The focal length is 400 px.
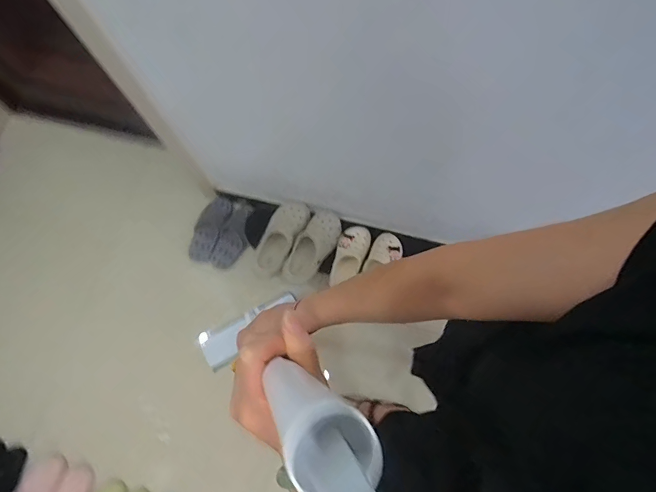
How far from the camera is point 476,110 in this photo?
0.549 metres

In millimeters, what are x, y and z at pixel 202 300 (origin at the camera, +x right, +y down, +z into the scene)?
(-455, 197, 1429)

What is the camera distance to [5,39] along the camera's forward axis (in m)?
1.207

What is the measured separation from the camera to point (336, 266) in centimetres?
123.5

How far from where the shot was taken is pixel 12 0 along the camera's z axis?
3.491 feet

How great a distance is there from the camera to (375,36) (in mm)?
571

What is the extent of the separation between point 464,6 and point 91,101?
4.752ft

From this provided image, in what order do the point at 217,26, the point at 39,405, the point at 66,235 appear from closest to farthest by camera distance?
1. the point at 217,26
2. the point at 39,405
3. the point at 66,235

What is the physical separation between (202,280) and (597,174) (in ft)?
4.016

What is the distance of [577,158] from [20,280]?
177.5cm

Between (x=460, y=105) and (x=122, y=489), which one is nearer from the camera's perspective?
(x=460, y=105)

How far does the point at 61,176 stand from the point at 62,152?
9.3 cm

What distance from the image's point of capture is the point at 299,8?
0.626 m

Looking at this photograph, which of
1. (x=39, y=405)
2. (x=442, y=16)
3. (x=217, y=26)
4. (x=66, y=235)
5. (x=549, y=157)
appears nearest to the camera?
(x=442, y=16)

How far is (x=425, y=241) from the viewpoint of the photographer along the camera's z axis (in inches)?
52.59

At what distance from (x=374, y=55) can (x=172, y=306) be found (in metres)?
1.181

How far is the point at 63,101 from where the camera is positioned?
4.797 ft

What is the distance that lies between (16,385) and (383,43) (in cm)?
159.6

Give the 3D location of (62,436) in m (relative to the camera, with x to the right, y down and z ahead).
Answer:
(-0.893, 0.640, 1.306)

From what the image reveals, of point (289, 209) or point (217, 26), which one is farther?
point (289, 209)

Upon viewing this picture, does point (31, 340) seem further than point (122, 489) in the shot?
Yes

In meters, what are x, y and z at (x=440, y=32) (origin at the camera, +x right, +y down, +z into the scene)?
(0.136, -0.260, 0.489)

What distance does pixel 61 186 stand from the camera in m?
1.539
